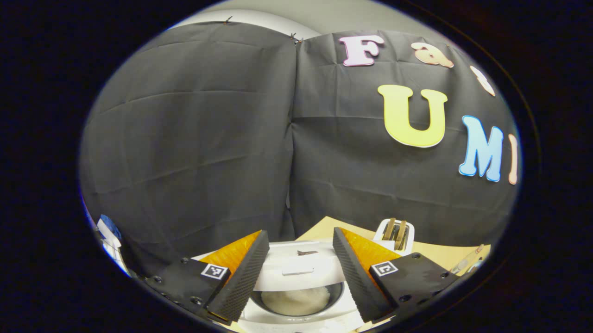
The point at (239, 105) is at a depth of 56.1 centimeters.
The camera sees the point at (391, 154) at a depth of 53.1 centimeters.
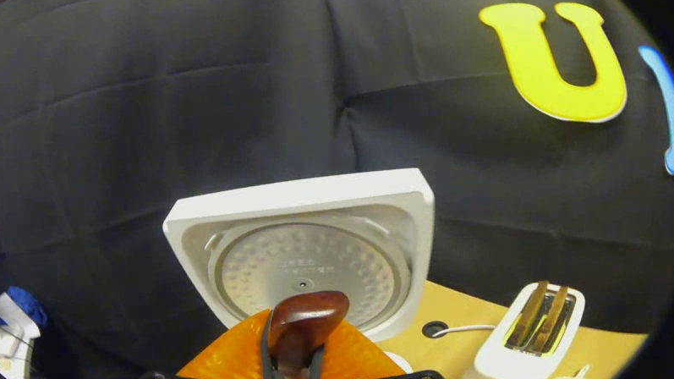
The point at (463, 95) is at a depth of 54.4 centimeters.
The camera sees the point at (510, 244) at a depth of 53.0 centimeters.
